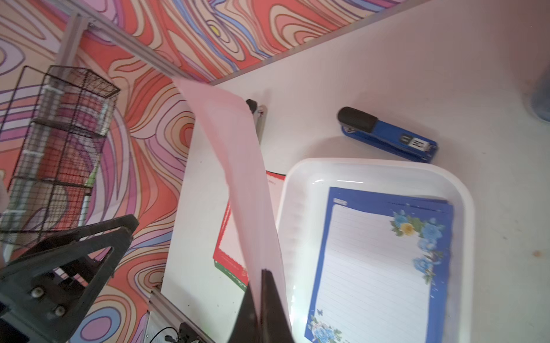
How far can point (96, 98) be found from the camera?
0.532m

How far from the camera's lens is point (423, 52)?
0.360 metres

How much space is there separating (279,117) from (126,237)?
0.416 meters

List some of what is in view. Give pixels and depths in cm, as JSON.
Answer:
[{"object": "stapler", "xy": [386, 134], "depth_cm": 32.5}, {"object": "blue-bordered sheets", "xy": [380, 262], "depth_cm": 32.5}, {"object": "box", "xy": [462, 208], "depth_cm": 24.8}, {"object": "red-bordered sheet", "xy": [232, 244], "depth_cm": 51.1}]

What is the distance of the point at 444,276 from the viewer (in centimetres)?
28.1

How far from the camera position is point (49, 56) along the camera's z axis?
46.6cm

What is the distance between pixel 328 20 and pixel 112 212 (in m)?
0.786

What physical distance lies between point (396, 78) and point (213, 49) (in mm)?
516

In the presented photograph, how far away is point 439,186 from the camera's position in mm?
284

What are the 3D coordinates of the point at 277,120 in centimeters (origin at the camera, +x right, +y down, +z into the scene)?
(0.3, -12.7, 52.0)

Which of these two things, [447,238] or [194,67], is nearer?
[447,238]

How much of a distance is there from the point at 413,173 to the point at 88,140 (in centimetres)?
76.4

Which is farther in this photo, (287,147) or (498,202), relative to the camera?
(287,147)

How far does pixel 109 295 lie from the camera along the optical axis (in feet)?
1.907

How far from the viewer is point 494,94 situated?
296mm

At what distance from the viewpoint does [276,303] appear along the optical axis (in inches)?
2.80

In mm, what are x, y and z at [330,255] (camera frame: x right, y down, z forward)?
(102, 145, 370)

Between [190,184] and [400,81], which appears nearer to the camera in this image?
[400,81]
